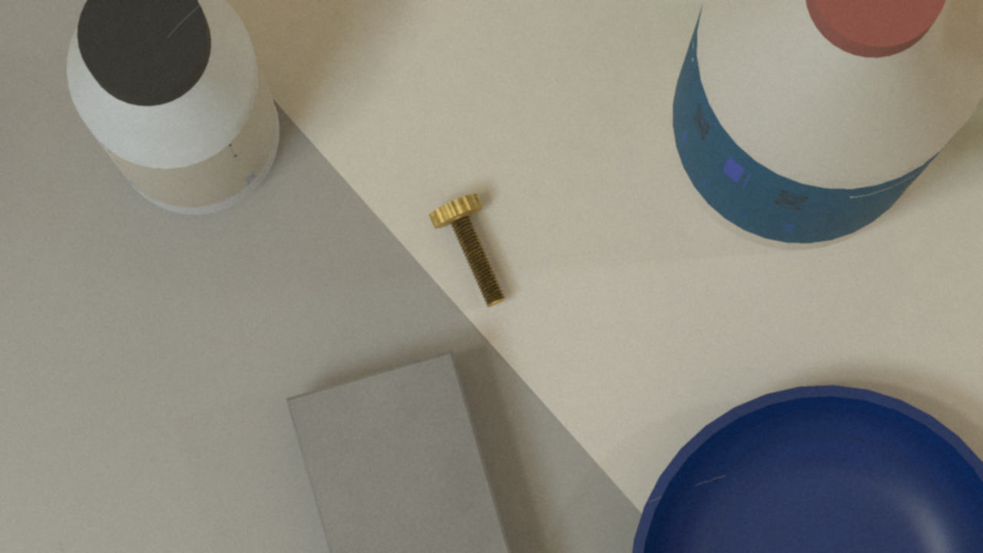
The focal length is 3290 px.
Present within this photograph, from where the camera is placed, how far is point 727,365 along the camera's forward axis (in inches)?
35.27

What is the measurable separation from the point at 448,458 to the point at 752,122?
0.151 meters

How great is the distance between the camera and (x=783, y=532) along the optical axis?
0.887 metres

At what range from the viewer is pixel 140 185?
2.841 feet

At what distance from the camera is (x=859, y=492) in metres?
0.888

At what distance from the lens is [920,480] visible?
884 millimetres

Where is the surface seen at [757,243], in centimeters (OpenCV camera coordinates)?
(7.3, -0.9, 89.9)

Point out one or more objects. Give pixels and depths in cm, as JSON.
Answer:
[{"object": "bolt", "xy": [470, 243], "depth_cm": 89.0}]

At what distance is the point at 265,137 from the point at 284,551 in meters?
0.114

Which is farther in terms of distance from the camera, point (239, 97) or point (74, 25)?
point (74, 25)

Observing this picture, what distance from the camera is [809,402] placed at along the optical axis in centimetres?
87.6

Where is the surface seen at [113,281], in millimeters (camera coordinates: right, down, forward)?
(-103, 1, 899)

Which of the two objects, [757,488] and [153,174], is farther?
[757,488]

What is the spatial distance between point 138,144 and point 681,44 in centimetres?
17.9

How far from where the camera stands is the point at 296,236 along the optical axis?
0.900m

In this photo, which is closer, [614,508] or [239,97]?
[239,97]

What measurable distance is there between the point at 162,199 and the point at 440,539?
117mm

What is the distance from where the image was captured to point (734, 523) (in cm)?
88.7
